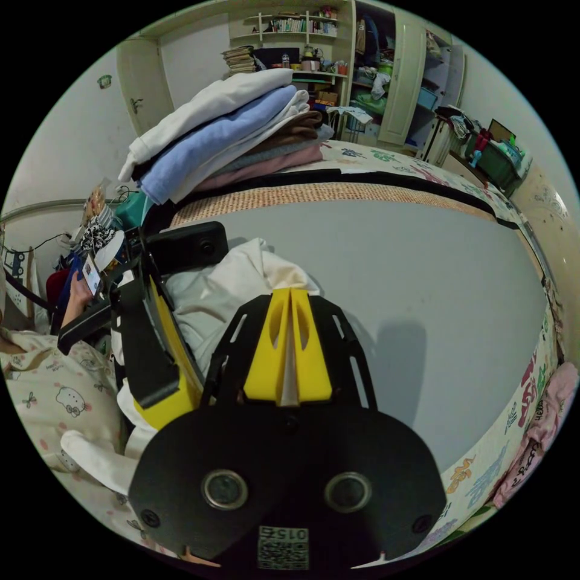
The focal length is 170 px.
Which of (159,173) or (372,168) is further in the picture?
(372,168)

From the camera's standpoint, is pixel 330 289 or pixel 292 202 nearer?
pixel 330 289

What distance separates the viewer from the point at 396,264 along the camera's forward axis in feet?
1.103

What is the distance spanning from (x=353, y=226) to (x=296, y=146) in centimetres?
44.0

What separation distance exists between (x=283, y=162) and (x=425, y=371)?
76.2 centimetres

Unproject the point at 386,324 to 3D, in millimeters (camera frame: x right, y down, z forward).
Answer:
(186, 52, 279)

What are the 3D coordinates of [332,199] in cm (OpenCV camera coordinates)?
(14.0, -29.0, 45.0)

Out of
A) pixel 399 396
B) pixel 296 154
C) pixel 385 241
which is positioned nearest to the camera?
pixel 399 396

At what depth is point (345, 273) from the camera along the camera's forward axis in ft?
1.082

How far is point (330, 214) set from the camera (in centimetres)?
41.4

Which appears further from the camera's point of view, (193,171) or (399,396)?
(193,171)

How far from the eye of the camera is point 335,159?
0.597 m

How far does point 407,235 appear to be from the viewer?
0.377 metres

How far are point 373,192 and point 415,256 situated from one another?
0.932 ft

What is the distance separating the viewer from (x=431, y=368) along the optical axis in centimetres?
23.2

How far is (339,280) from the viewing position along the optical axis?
1.059 ft

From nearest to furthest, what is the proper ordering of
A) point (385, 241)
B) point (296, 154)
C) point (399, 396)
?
1. point (399, 396)
2. point (385, 241)
3. point (296, 154)

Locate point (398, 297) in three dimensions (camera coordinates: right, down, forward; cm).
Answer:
(22.9, 0.3, 30.1)

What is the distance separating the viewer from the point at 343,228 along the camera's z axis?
1.276ft

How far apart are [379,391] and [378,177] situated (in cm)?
73.4

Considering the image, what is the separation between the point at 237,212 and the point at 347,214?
306 mm

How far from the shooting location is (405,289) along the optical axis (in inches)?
12.13

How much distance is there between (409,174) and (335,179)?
1.500 feet
